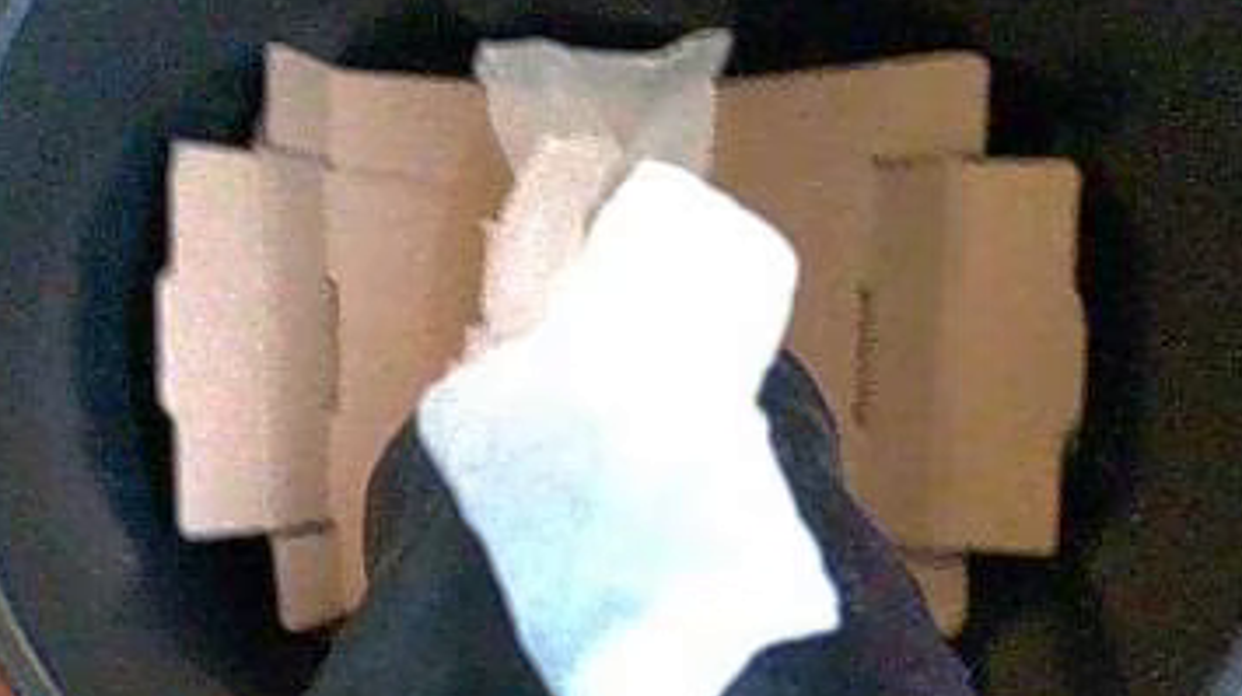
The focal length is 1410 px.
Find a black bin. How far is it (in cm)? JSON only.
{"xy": [15, 645], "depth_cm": 27.8}
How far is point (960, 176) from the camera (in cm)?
34.8
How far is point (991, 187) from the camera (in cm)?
34.2
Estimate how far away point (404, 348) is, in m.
0.40
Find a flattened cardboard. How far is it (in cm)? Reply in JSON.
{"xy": [970, 313], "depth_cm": 35.0}
